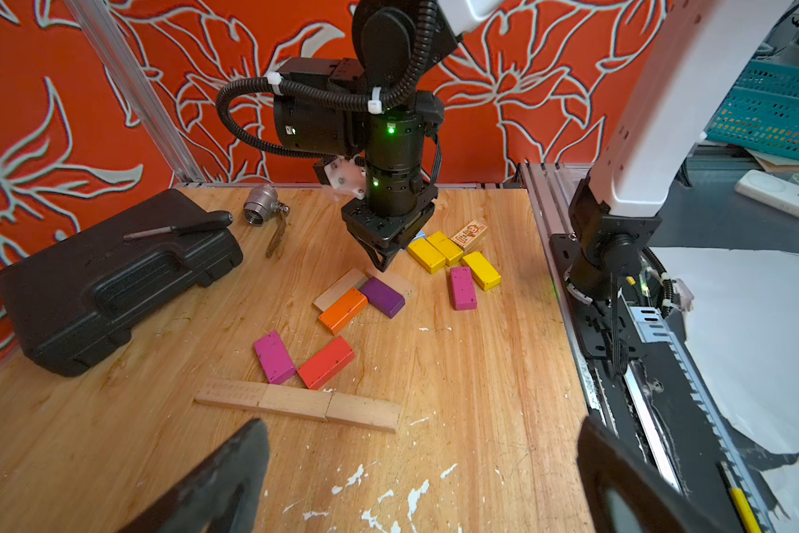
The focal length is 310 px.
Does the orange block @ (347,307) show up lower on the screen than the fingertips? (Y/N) N.
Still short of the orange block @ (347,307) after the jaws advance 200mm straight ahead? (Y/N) Y
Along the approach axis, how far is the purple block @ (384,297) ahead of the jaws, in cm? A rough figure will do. 29cm in the pointing direction.
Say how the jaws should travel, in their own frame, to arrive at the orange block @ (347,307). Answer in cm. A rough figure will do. The hand-frame displacement from the fingertips to the orange block @ (347,307) is 10cm to the left, 16cm down and 28cm forward.
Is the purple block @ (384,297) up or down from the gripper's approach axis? In gripper coordinates, the vertical direction toward the purple block @ (384,297) is down.
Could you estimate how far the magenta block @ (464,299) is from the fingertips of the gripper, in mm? 327mm.
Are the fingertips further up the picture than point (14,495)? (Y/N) Y.
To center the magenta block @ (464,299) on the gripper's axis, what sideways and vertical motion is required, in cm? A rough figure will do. It's 6cm to the right and 15cm down in the gripper's frame.
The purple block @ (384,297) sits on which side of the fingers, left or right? The answer is left.
